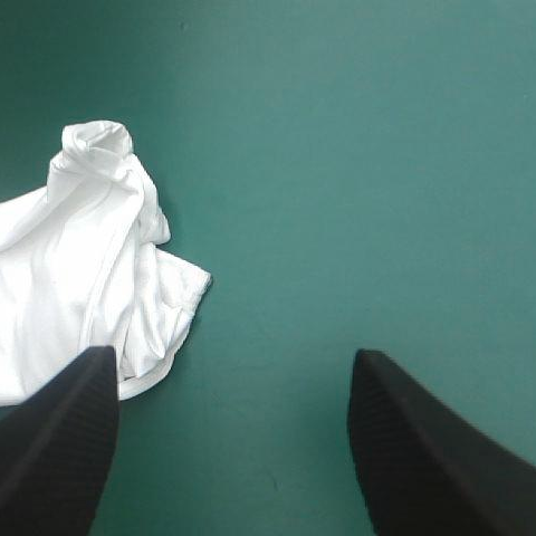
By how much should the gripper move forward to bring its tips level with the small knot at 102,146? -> About 244 mm
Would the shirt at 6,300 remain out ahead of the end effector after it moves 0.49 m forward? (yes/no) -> No
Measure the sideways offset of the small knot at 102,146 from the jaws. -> Left: 81 mm
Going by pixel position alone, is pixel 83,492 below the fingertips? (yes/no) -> Yes
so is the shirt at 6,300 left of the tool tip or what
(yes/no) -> Yes
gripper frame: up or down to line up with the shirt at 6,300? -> Down
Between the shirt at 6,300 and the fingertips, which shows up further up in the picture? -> The shirt at 6,300
